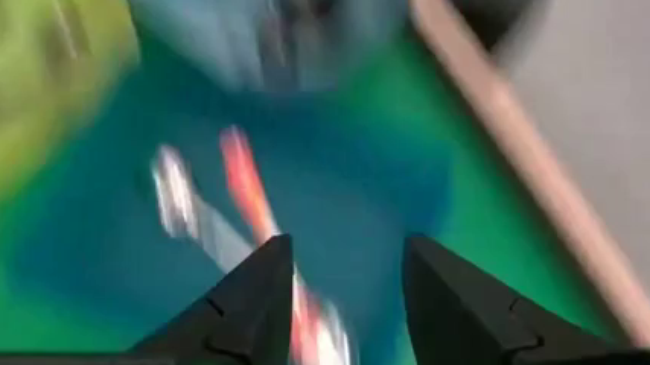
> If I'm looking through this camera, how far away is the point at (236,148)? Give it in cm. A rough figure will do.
41cm from the camera.
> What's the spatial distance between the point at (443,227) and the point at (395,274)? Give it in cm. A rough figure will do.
About 6cm.
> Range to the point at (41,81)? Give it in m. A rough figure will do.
0.40m from the camera.
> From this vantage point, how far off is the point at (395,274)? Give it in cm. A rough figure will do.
Roughly 39cm.
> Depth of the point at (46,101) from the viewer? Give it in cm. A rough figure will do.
Roughly 40cm.
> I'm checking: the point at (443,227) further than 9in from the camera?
yep
